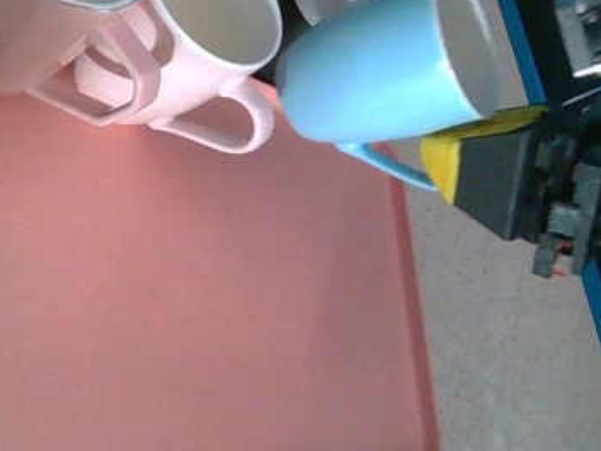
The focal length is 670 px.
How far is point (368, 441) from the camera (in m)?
0.429
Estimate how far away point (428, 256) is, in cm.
55.3
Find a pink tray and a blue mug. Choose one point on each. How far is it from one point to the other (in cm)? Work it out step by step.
Pink tray: at (99, 349), depth ≈ 32.6 cm
Blue mug: at (380, 79), depth ≈ 32.3 cm
Offset in the image plane ≈ 19.2 cm
Depth offset = 32.6 - 32.3 = 0.3 cm
Total distance = √(offset in the image plane² + depth offset²) = √(19.2² + 0.3²) = 19.2 cm
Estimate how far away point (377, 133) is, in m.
0.350
